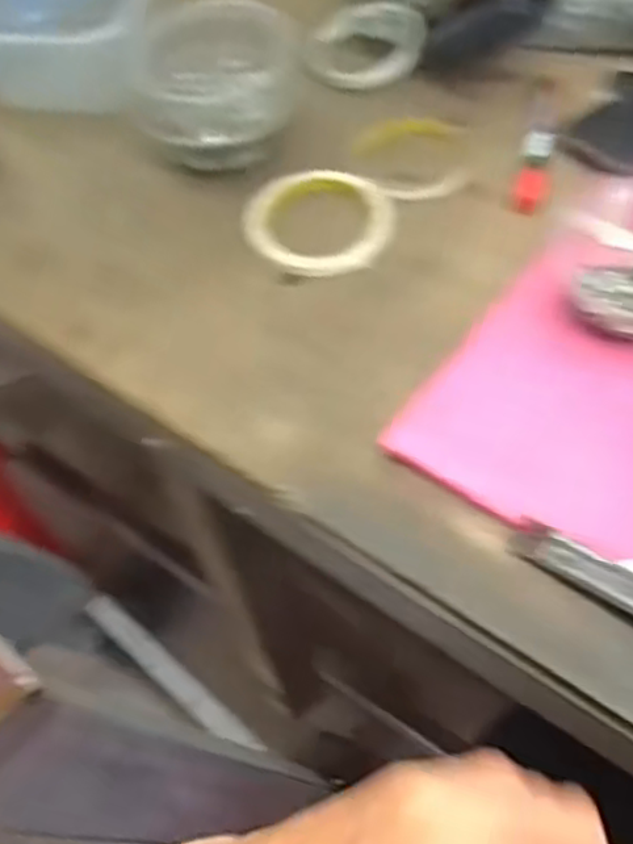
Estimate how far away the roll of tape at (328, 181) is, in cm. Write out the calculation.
Endpoints: (241, 221), (398, 221)
True size ≈ 11.1 cm
Apparent size = 398 − 241 = 157 px
Focal length ≈ 830 px
Depth = focal length × true size / apparent size = 830 × 11.1 / 157 = 58.7 cm
